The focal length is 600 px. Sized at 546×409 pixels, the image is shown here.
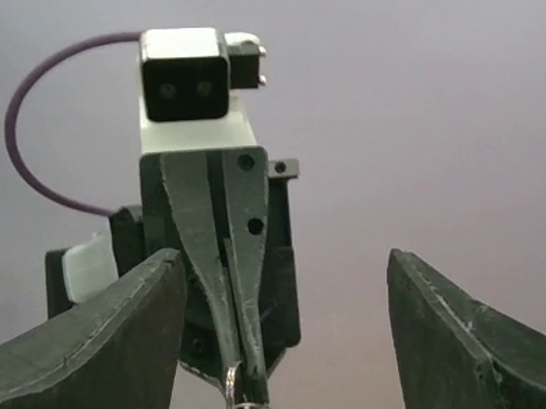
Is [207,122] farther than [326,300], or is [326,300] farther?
[326,300]

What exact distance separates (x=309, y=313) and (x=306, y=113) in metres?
0.289

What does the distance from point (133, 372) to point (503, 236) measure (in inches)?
33.94

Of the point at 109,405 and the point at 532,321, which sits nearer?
the point at 109,405

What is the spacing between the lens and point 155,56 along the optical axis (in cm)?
27.2

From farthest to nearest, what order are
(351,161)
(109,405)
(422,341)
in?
(351,161)
(422,341)
(109,405)

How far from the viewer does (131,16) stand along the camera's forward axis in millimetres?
728

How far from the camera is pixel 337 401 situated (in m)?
0.917

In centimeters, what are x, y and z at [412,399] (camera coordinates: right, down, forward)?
(2.9, 4.0, 12.2)

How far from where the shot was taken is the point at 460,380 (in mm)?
86

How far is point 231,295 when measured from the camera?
0.242 metres

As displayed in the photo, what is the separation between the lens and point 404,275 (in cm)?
12.8

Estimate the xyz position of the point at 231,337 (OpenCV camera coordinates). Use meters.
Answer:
(-0.015, 0.049, 0.225)

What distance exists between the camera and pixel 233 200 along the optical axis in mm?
272

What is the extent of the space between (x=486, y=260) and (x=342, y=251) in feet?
0.731

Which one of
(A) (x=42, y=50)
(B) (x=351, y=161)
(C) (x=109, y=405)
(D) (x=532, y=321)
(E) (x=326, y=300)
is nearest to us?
(C) (x=109, y=405)

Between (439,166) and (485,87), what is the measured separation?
12.5 centimetres

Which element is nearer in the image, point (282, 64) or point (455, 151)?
point (282, 64)

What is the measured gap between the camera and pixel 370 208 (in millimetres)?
840

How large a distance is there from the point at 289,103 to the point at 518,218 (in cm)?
38.5

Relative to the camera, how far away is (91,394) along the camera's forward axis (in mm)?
80

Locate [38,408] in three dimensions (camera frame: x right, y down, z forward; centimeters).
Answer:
(-2.5, 2.1, 6.4)

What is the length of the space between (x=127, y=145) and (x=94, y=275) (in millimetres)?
256
